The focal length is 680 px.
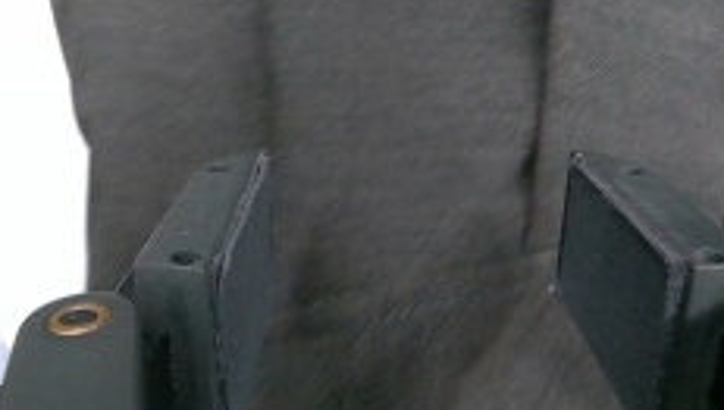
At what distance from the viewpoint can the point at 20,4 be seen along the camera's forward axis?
24.4 cm

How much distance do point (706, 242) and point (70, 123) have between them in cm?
20.7

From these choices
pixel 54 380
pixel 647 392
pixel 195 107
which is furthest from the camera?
pixel 195 107

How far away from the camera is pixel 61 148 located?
22.7 cm

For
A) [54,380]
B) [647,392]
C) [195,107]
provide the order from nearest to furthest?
1. [54,380]
2. [647,392]
3. [195,107]

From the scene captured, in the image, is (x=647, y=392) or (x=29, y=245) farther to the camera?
(x=29, y=245)

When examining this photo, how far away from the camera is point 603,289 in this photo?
9.7cm

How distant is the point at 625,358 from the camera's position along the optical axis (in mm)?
91

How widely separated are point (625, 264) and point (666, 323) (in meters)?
0.012

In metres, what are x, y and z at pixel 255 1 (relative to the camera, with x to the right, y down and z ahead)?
(-0.032, -0.062, 0.208)

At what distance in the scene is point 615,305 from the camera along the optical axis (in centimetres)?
9.3

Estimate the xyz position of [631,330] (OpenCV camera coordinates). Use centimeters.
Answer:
(3.5, 1.6, 8.8)

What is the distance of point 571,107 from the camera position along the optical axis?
19.4 centimetres

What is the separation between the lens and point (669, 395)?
0.081 m

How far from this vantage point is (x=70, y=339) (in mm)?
70

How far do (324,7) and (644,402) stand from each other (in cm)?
14.6

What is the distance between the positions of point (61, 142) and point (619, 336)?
0.195 meters

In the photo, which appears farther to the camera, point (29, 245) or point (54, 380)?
point (29, 245)

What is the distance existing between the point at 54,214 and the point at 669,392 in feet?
0.637

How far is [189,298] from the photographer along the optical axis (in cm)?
7.8

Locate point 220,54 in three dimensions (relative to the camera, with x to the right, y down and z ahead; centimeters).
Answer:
(-4.3, -4.6, 20.7)

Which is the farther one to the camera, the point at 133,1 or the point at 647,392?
the point at 133,1
